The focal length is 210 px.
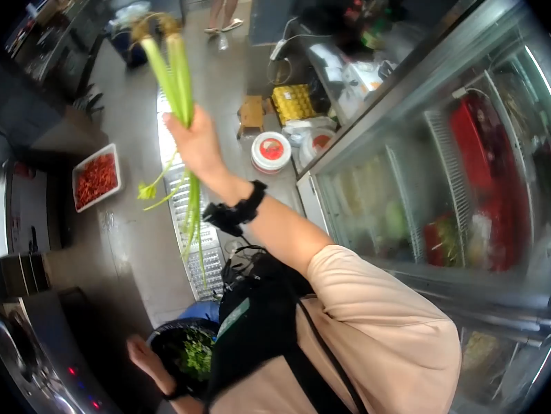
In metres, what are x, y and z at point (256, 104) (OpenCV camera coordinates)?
(-0.133, -0.721, 1.361)

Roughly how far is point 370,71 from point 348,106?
16.7cm

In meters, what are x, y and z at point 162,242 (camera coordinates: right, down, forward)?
(-0.821, 0.260, 1.362)

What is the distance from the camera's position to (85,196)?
1.210m

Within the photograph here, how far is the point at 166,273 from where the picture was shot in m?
1.356

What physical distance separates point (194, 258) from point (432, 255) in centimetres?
138.8

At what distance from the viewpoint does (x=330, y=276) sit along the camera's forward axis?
275mm

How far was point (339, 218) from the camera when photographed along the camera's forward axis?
1097mm

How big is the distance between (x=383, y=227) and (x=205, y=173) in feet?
2.765

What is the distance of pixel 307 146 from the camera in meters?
1.240

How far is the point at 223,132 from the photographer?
1.599m

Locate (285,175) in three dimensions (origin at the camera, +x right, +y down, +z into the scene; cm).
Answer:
(7.6, -23.3, 156.5)

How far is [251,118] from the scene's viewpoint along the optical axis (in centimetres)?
134.9

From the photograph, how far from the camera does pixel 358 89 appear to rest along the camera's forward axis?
550 millimetres

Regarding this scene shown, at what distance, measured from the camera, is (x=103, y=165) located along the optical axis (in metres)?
1.274

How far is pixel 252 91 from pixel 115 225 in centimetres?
148.7

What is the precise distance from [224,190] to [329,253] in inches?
7.21
